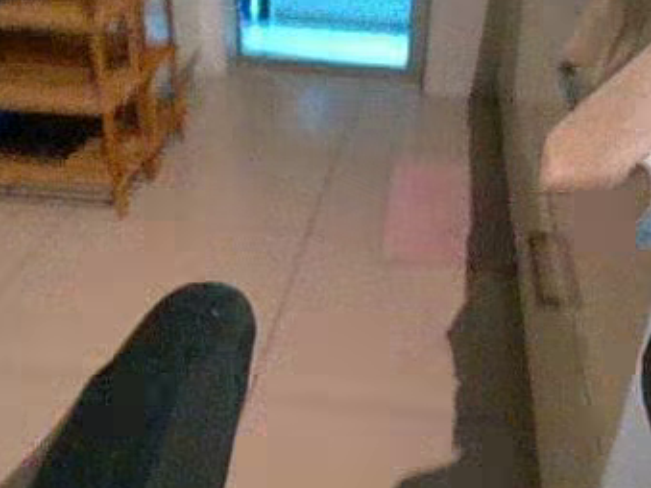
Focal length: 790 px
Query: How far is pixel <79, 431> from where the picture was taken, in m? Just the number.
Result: 0.07
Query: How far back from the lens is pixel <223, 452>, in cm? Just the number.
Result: 9
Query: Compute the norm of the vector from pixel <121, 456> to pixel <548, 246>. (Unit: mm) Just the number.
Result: 1014
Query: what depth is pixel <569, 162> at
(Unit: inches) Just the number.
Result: 18
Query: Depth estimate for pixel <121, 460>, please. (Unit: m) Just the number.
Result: 0.06
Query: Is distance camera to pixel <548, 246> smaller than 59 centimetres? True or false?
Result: False.
